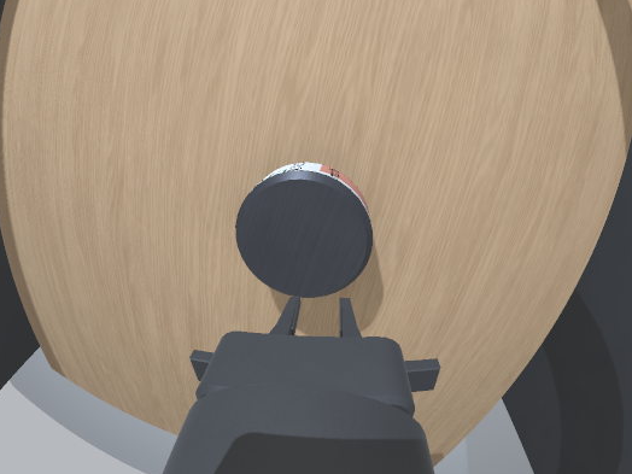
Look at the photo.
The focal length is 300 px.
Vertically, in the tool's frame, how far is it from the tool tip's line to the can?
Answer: Looks like 0.029 meters up.
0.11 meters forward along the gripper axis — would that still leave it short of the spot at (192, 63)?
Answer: no
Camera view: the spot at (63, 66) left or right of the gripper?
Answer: Left, no doubt.
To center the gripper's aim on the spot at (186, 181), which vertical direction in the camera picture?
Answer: Up, in the camera frame.
